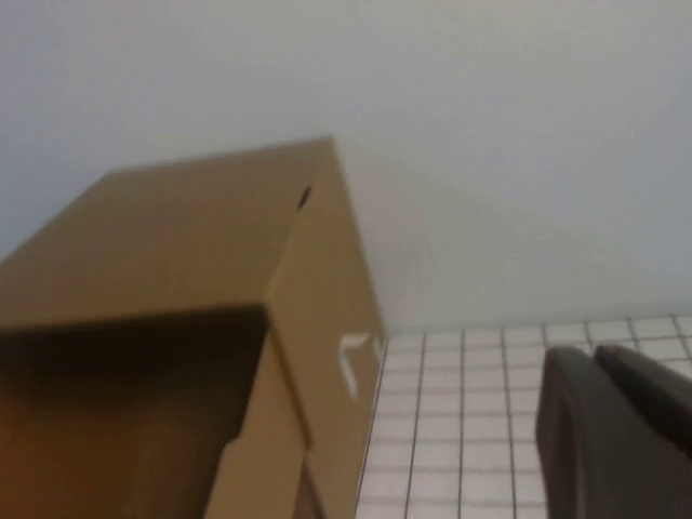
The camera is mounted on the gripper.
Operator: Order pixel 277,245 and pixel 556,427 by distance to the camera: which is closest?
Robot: pixel 556,427
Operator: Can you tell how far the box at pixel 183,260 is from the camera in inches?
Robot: 20.9 in
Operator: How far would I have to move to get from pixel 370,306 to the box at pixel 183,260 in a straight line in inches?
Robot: 10.3 in
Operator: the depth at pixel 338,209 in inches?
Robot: 25.7 in
